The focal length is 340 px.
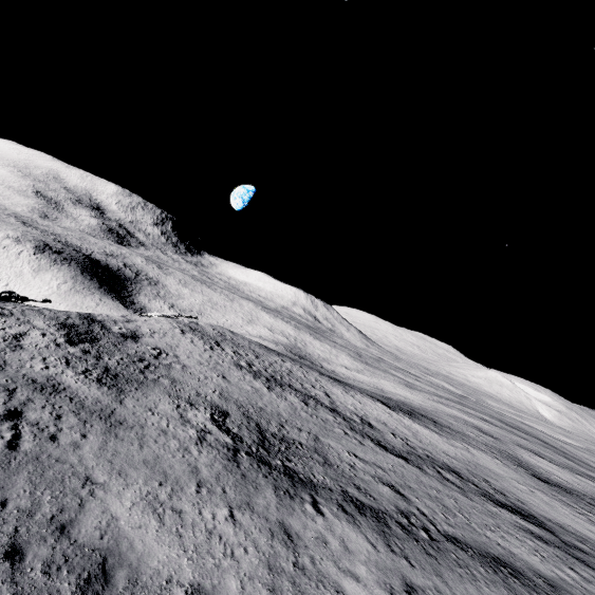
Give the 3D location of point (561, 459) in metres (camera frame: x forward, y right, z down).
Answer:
(67.72, 54.27, 33.48)

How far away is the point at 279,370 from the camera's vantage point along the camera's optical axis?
40863 millimetres

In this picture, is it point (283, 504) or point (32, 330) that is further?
point (32, 330)

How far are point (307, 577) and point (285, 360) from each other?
39.3 metres

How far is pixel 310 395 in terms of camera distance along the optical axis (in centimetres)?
3491

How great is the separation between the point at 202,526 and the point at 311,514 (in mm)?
4845

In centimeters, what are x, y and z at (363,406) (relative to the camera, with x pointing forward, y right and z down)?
(4018, 791, 1319)

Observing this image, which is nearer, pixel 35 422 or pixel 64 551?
pixel 64 551

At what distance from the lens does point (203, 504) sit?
452 inches

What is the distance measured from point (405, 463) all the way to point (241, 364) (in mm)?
18632

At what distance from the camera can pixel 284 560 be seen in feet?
33.9

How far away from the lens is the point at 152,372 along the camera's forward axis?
77.5ft

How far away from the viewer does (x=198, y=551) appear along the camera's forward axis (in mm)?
9472

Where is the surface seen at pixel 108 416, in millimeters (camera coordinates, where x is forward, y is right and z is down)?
(15433, -8432, 5420)

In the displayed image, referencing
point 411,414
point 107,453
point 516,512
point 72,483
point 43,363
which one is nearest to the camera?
point 72,483

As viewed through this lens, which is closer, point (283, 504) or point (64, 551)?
point (64, 551)

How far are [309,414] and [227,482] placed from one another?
1574 centimetres

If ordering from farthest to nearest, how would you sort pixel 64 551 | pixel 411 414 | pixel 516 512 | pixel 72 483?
pixel 411 414 > pixel 516 512 > pixel 72 483 > pixel 64 551

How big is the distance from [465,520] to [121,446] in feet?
60.3

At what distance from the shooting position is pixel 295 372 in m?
43.6

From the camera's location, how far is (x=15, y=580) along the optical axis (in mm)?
6973

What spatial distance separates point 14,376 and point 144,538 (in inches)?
445

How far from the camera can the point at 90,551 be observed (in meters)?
8.31
